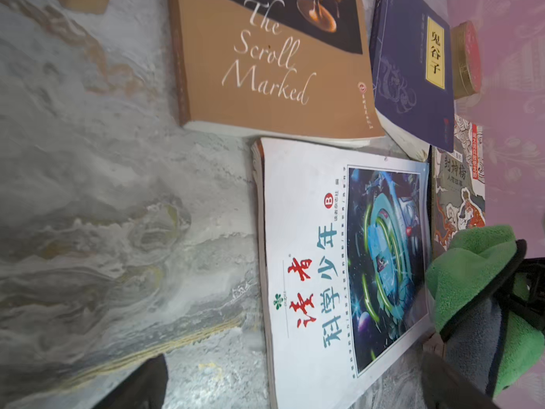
To drag the illustrated picture book at [459, 166] toward the centre of the photo, which way should it be pulled, right or left? Answer: left
If I poke the cloth at [493, 343] on its right side, will it slide toward the centre of the photo? Answer: yes
Swinging the camera right or left would put the illustrated picture book at [459, 166] farther from the centre of view. Which is it? Answer: left
